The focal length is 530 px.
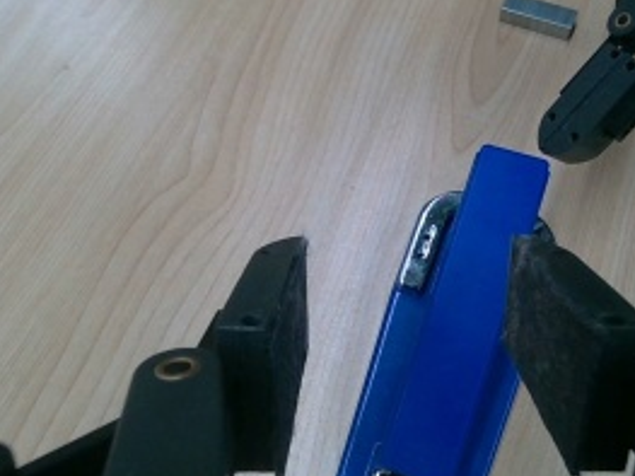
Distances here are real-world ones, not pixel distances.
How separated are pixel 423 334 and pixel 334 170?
0.347 ft

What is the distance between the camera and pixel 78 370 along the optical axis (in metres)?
0.224

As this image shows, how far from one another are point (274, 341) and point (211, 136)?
200 mm

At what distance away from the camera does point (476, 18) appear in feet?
0.870

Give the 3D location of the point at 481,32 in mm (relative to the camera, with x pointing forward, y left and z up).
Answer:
(261, -83, 104)

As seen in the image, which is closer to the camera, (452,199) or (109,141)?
(452,199)

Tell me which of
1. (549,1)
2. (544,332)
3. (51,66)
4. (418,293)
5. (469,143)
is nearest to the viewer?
(544,332)

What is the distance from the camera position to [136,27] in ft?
0.971

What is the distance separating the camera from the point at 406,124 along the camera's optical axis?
246 mm

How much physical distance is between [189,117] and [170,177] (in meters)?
0.034

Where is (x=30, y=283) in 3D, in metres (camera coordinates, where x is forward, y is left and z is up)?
(0.243, 0.129, -0.021)

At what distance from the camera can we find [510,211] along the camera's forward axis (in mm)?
161

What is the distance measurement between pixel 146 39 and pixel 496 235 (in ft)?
0.737

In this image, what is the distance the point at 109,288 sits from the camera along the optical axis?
0.236 meters

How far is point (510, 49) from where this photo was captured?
0.836ft

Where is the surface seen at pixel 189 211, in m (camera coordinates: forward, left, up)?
(0.246, 0.058, 0.012)

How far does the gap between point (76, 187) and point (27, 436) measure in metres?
0.113

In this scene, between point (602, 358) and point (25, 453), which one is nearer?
point (602, 358)

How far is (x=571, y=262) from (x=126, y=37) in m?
0.278

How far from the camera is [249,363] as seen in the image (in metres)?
0.074

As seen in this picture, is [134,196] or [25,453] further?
[134,196]

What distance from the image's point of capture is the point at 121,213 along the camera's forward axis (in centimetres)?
25.1

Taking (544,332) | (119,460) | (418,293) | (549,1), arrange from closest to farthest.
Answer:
(119,460) < (544,332) < (418,293) < (549,1)
